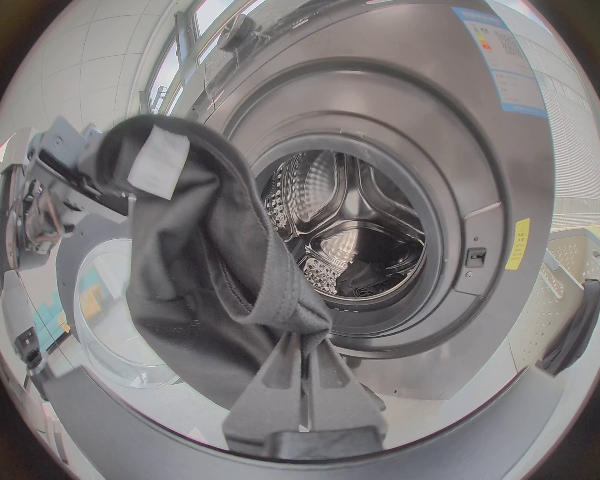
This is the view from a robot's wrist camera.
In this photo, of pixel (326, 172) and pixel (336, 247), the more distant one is pixel (336, 247).
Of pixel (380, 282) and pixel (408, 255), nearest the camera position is pixel (380, 282).
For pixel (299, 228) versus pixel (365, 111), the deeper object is pixel (299, 228).
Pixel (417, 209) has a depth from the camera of 130 mm.
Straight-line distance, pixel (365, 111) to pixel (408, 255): 444 mm.
